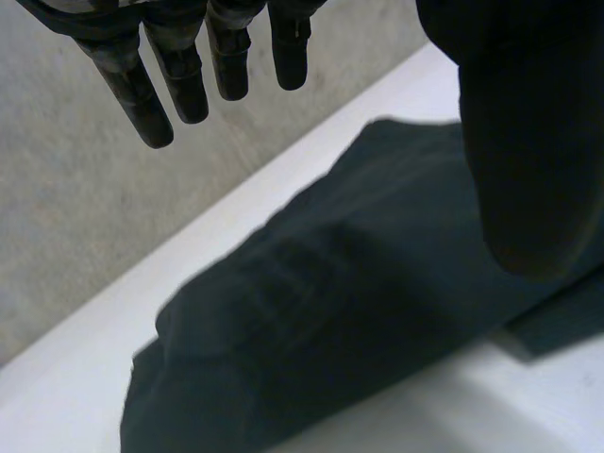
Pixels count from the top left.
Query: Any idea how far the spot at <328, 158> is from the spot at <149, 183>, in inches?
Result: I'd say 12.1 in.
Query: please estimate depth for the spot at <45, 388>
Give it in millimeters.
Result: Approximately 424 mm.
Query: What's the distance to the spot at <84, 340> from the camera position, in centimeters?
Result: It's roughly 48.5 cm from the lens.
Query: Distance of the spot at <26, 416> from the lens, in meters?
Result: The depth is 0.389 m.
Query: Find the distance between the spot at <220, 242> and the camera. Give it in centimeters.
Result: The spot at <220, 242> sits about 50.7 cm away.
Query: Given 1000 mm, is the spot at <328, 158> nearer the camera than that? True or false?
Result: True
